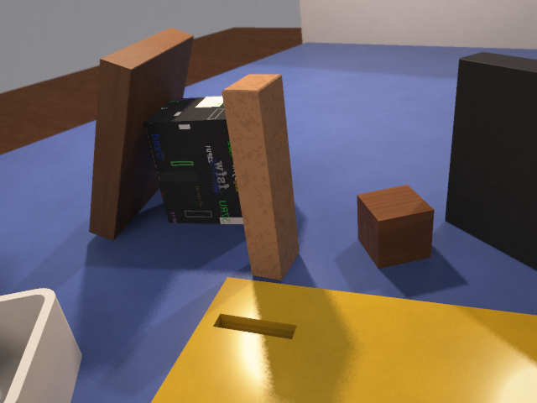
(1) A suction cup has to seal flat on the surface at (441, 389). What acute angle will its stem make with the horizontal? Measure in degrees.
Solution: 90 degrees
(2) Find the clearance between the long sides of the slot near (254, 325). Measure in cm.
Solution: 1.0 centimeters
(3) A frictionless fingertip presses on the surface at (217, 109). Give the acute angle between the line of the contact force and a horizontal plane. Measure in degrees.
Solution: 90 degrees
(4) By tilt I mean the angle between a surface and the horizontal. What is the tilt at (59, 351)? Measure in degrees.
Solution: 90 degrees
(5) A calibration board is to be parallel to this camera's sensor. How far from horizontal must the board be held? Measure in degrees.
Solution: 61 degrees
